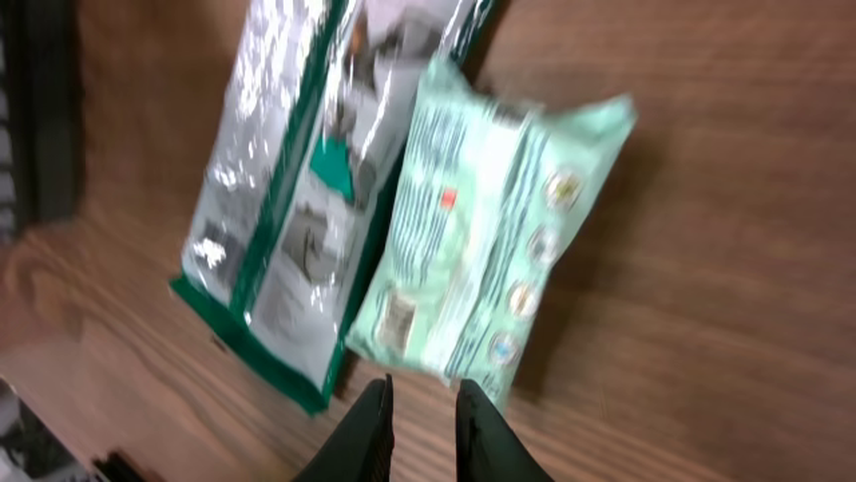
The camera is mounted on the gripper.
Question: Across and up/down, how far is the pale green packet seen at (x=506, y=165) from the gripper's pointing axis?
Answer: Right: 3 cm, then up: 3 cm.

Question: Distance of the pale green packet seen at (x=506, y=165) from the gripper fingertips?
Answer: 8 cm.

